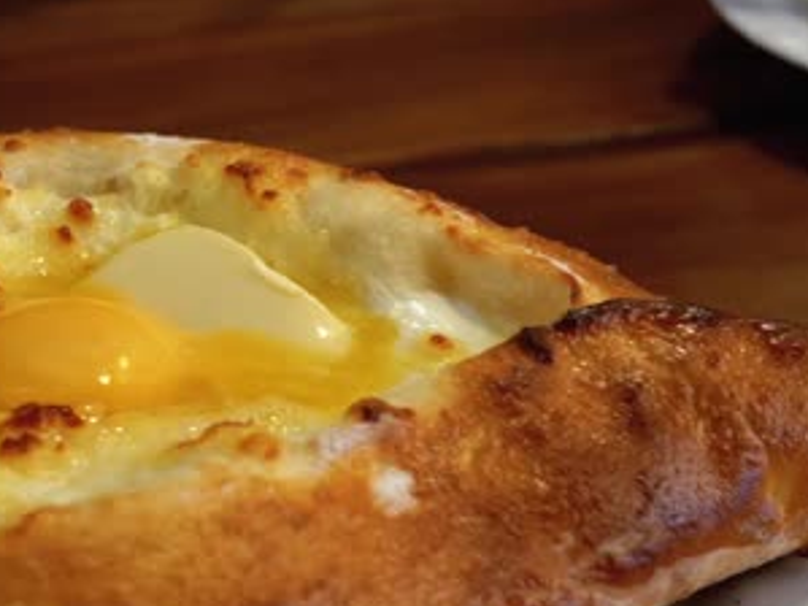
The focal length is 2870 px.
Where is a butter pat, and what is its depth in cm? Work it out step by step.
Location: (220, 290)
Endpoints: (112, 258), (349, 331)
Size in pixels = sqrt((349 - 112)^2 + (331 - 258)^2) = 248 px
Actual size ≈ 4.1 cm
Depth = focal length * actual size / size in pixels = 2870 * 4.1 / 248 = 47.4 cm
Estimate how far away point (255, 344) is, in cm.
46.3
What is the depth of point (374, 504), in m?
0.435
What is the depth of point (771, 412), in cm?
46.3
